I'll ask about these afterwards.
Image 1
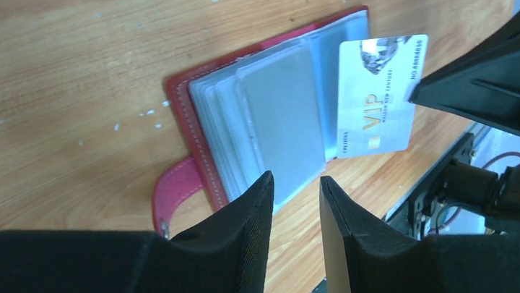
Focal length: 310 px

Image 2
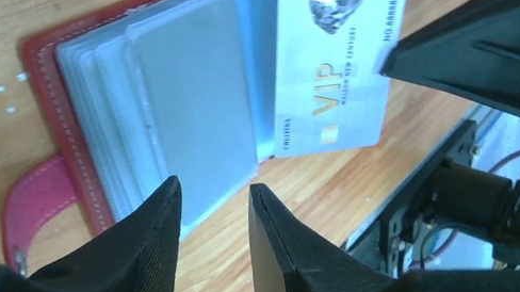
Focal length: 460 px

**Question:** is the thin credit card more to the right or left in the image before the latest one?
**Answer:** right

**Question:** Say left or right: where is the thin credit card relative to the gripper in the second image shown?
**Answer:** right

